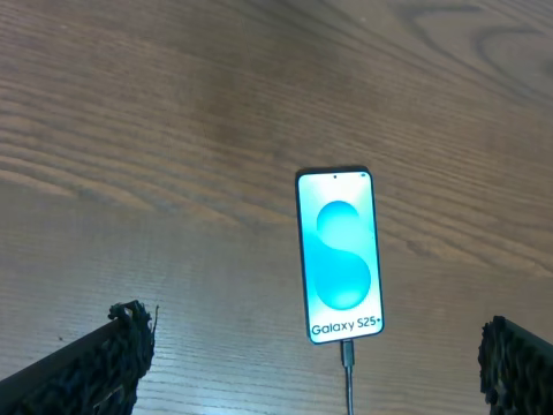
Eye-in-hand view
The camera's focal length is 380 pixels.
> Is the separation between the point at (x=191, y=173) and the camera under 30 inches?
Yes.
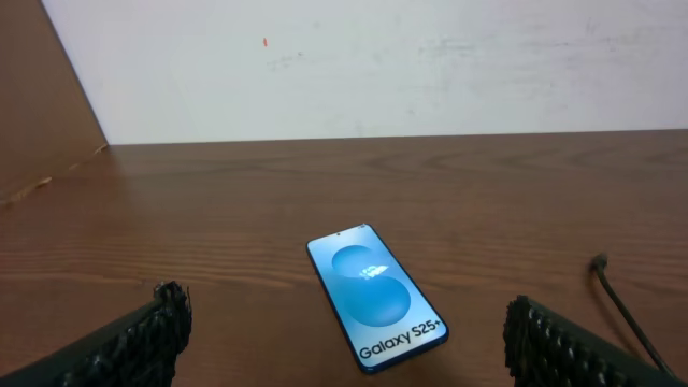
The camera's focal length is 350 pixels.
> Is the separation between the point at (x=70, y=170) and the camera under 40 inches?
Yes.
